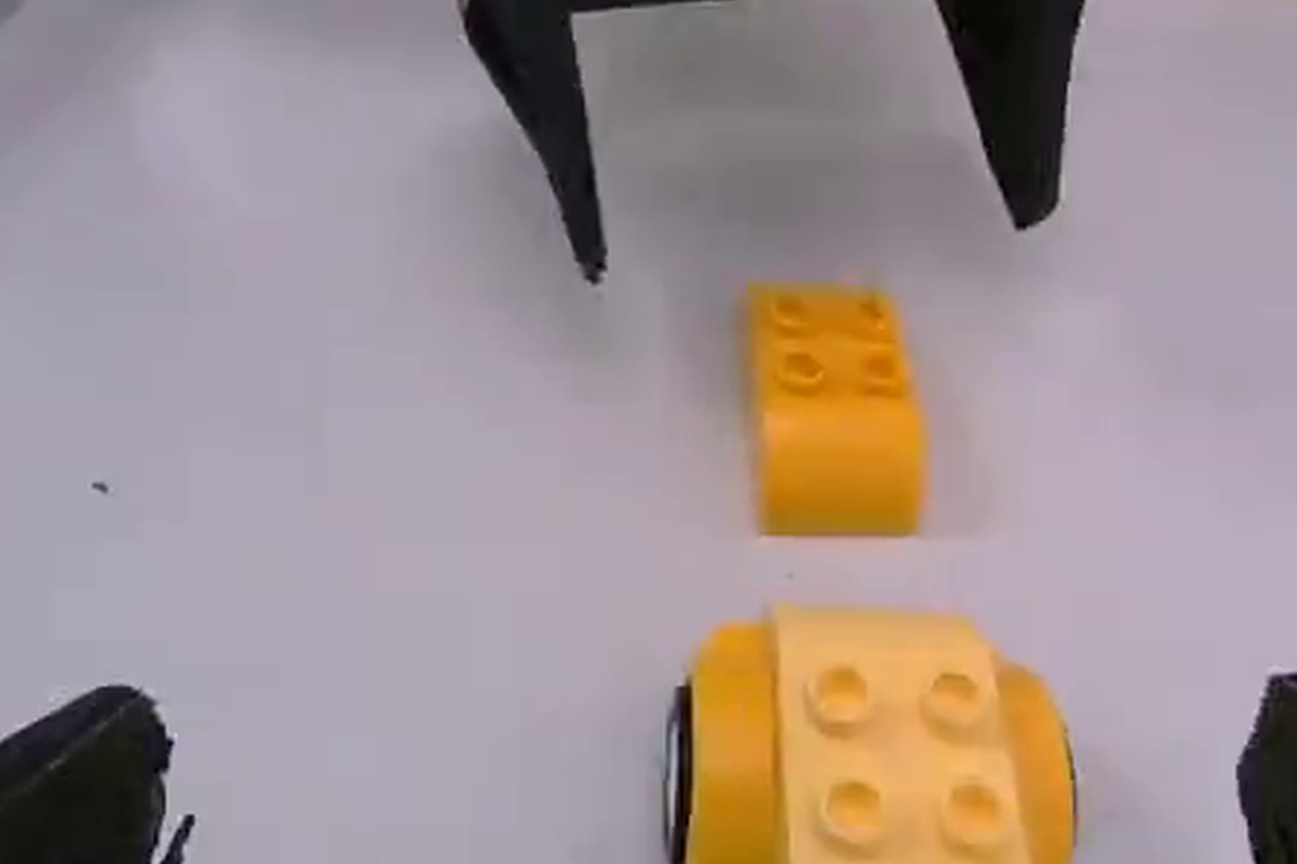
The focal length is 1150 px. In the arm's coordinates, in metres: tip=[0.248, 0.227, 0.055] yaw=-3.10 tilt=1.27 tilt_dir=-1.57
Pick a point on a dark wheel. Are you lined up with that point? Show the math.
Dark wheel: pixel (679, 749)
Spot straight below the gripper: below the picture
Gap right in the picture ≈ 0.003 m
Gap up in the picture ≈ 0.036 m
Picture right, in the arm's axes = (cos(yaw), sin(yaw)) = (cos(-3.10), sin(-3.10)) = (-0.999, -0.042)
Picture up, in the arm's axes = (-sin(yaw), cos(yaw)) = (0.042, -0.999)
Move = gap right · picture right + gap up · picture up = 0.003 · (-0.999, -0.042) + 0.036 · (0.042, -0.999) = (-0.001, -0.036) m
Goal = tip + move = (0.248, 0.227) + (-0.001, -0.036) = (0.247, 0.191) m
Length of the move = √((-0.001)² + (-0.036)²) = 0.036 m
Lined up (within 0.02 m)? 0.036 ≥ 0.02, so no
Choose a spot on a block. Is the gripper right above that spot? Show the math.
Block: pixel (838, 443)
Spot straight below the gripper: below the picture
Gap right in the picture ≈ 0.033 m
Gap up in the picture ≈ 0.101 m
Picture right, in the arm's axes = (cos(yaw), sin(yaw)) = (cos(-3.10), sin(-3.10)) = (-0.999, -0.042)
Picture up, in the arm's axes = (-sin(yaw), cos(yaw)) = (0.042, -0.999)
Move = gap right · picture right + gap up · picture up = 0.033 · (-0.999, -0.042) + 0.101 · (0.042, -0.999) = (-0.029, -0.102) m
Goal = tip + move = (0.248, 0.227) + (-0.029, -0.102) = (0.219, 0.125) m
Length of the move = √((-0.029)² + (-0.102)²) = 0.106 m
Lined up (within 0.02 m)? 0.106 ≥ 0.02, so no
